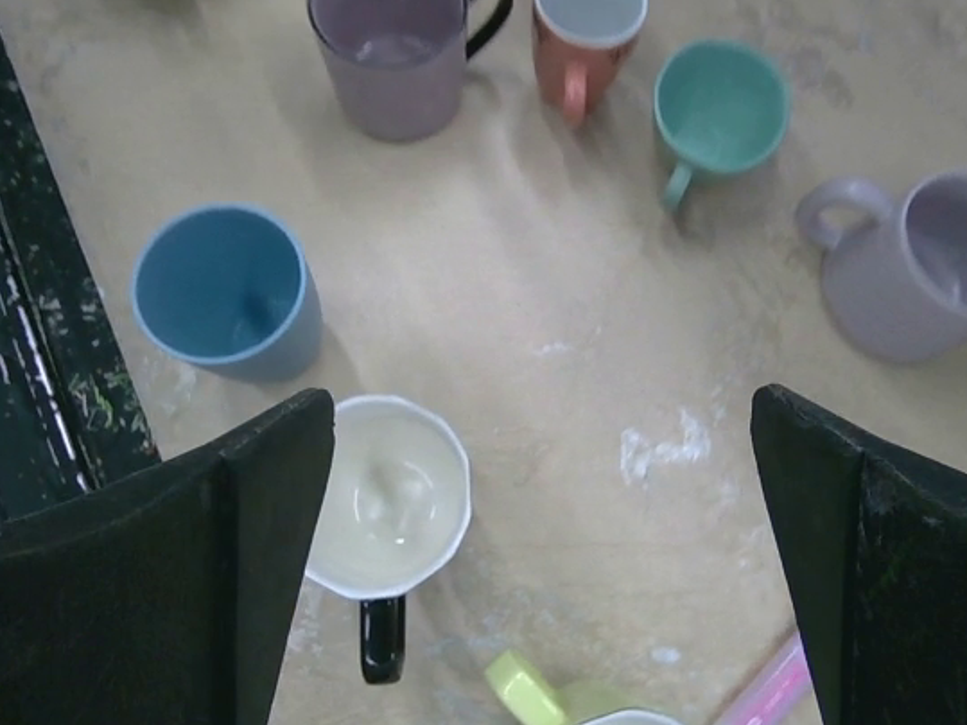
Which direction, right or left as seen in the image, should the yellow cup be nudged to get it farther from the blue mug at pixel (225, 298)?
A: right
B: left
A
Reading the scene left to right like a line of text, which comes first, the yellow cup or the blue mug?
A: the yellow cup
B: the blue mug
B
